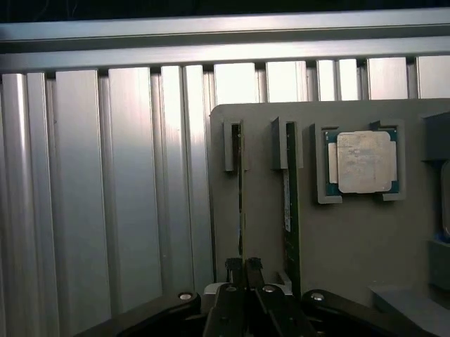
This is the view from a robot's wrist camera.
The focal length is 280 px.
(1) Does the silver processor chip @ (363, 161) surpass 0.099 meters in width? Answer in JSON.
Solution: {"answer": false}
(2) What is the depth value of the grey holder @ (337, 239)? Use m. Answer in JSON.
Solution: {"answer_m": 0.206}
